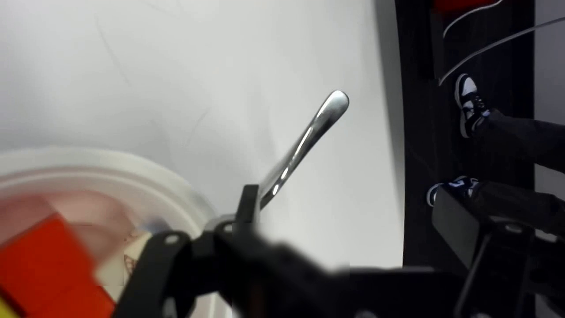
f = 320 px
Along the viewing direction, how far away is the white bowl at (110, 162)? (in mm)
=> 166 mm
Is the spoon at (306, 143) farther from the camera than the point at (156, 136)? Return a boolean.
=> true
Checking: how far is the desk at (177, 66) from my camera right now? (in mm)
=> 194 mm
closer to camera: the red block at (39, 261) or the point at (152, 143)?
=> the red block at (39, 261)
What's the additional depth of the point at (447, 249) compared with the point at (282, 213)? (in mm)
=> 1346 mm
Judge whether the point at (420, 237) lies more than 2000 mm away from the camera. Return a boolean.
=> false
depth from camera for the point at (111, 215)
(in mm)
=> 179 mm
